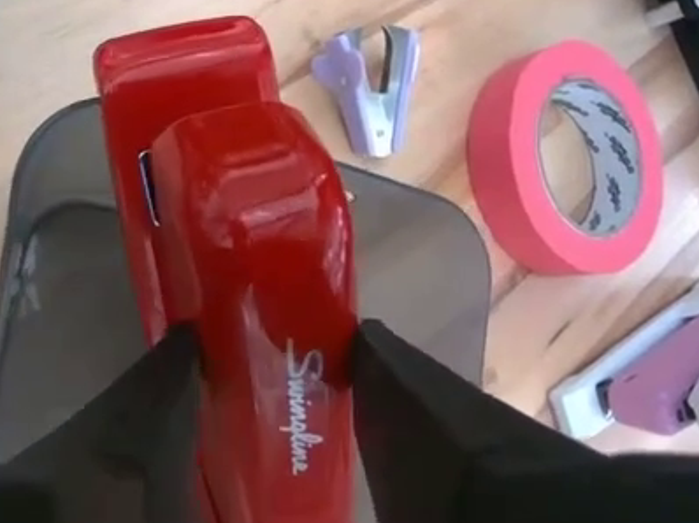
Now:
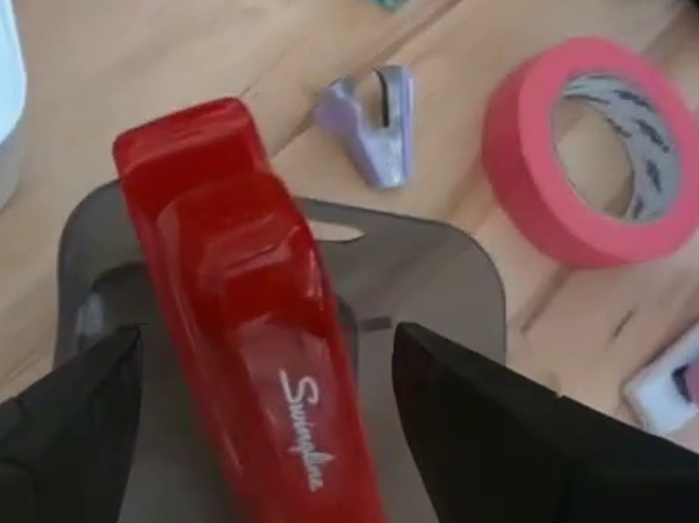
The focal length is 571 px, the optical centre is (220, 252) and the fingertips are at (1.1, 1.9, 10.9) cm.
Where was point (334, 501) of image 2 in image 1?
[313, 487]
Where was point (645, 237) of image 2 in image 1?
[598, 251]
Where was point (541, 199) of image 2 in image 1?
[518, 194]
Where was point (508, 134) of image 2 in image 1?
[498, 123]
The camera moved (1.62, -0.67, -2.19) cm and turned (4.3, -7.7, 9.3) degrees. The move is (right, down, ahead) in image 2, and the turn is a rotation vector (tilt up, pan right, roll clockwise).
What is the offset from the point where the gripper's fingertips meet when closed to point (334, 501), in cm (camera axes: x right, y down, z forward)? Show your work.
Match in image 1: (313, 487)
Lens distortion: small
Without the rotation = (313, 487) rotated by (-4.3, 7.7, -9.3) degrees = (442, 522)
Shift in x = 442 - 334 = 108 px
Pixels from centre = 442 - 220 = 222 px
Depth = (focal length * move right - pixels from centre * move ahead) / shift = (571 * 1.62 - 222 * (-2.19)) / 108 = (925.02 - (-486.18)) / 108 = 1411.2 / 108 = 13.1 cm
Right of the camera = (x - centre x) * depth / focal length = (334 - 220) * 13.1 / 571 = 2.6 cm
Down from the camera = (y - centre y) * depth / focal length = (501 - 252) * 13.1 / 571 = 5.7 cm
Offset = (right, down, depth) - fingertips = (2.6, 5.7, 13.1) - (1.1, 1.9, 10.9) = (1.5, 3.8, 2.2) cm
Would closing now pinch that exact spot? no
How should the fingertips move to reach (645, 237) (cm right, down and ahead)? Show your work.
Match in image 1: (598, 251)
Lens distortion: small
Without the rotation = (598, 251) rotated by (-4.3, 7.7, -9.3) degrees = (717, 222)
Shift in x = 717 - 645 = 72 px
Pixels from centre = 717 - 220 = 497 px
Depth = (focal length * move right - pixels from centre * move ahead) / shift = (571 * 1.62 - 497 * (-2.19)) / 72 = (925.02 - (-1088.43)) / 72 = 2013.45 / 72 = 28.0 cm
Right of the camera ~ 21.1 cm
Down from the camera ~ -0.7 cm
Offset = (right, down, depth) - fingertips = (21.1, -0.7, 28.0) - (1.1, 1.9, 10.9) = (20.0, -2.6, 17.1) cm
Would closing now pinch that exact spot? no
